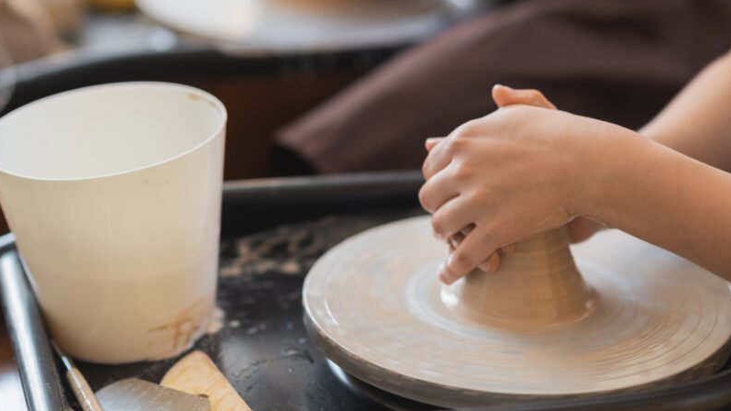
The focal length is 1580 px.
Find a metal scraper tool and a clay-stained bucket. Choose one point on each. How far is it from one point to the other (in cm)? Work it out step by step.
Metal scraper tool: at (150, 409), depth ≈ 105.8 cm
Clay-stained bucket: at (115, 213), depth ≈ 108.5 cm
Gap across the image ≈ 13.4 cm
Depth gap = 108.5 − 105.8 = 2.7 cm
Total distance = √(gap across the image² + depth gap²) = √(13.4² + 2.7²) = 13.7 cm
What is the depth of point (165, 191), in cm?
109.4
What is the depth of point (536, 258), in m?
1.090
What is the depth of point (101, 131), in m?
1.234
